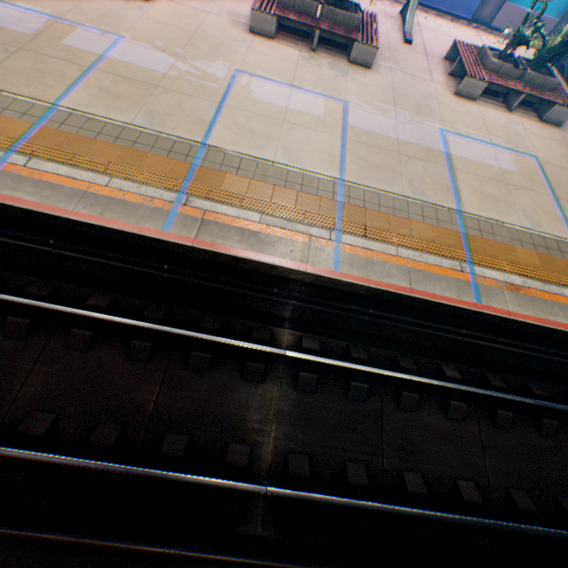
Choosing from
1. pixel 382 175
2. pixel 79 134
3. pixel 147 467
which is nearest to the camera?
pixel 147 467

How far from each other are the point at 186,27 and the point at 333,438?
36.7 feet

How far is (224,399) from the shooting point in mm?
4895

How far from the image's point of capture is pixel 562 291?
19.6ft

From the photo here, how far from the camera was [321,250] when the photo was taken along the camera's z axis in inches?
208

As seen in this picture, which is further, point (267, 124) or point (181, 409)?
point (267, 124)

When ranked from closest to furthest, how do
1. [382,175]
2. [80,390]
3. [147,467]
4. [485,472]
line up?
[147,467] < [80,390] < [485,472] < [382,175]

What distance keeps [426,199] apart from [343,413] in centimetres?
501

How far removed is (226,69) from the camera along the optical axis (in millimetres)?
7504

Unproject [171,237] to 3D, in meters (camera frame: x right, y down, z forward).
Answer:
(-1.90, -0.79, 4.80)

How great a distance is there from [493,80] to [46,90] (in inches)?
482

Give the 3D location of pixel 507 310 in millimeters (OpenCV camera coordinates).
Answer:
(4292, 503, 5461)

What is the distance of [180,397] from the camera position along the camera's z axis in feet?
15.7

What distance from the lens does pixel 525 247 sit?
644 cm

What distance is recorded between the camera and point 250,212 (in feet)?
17.6

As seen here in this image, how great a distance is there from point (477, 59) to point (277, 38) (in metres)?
6.77

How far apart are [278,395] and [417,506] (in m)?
2.79

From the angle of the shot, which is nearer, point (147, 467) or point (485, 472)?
point (147, 467)

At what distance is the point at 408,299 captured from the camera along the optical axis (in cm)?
531

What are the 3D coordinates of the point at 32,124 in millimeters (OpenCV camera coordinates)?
(-4755, -3011, 5367)

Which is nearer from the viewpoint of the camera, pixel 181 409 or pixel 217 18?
pixel 181 409

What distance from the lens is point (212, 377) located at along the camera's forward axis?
16.5ft

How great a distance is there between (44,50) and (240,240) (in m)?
6.65
